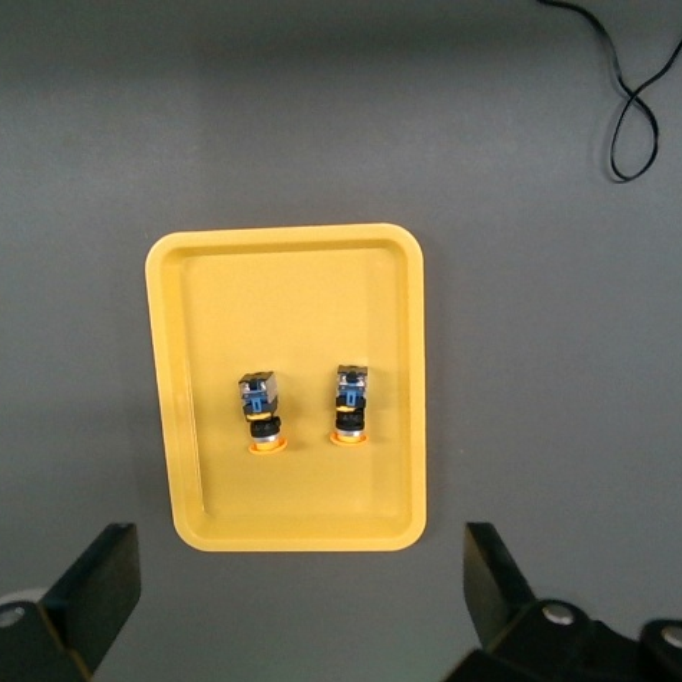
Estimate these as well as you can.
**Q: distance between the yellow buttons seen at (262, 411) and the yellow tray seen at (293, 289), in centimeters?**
Roughly 12.5 centimeters.

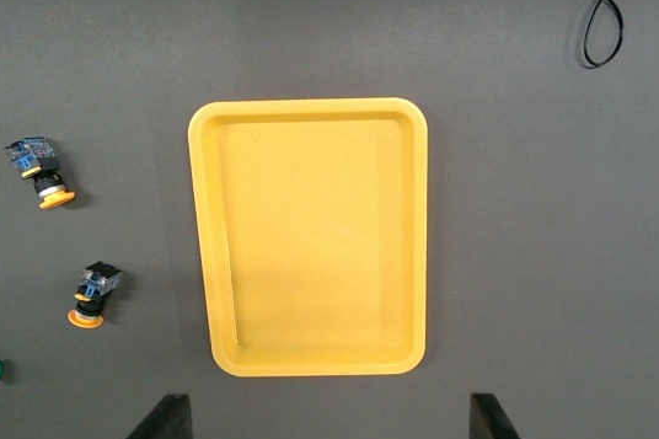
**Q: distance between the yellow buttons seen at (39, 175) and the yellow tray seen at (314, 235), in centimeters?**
Roughly 32.3 centimeters.

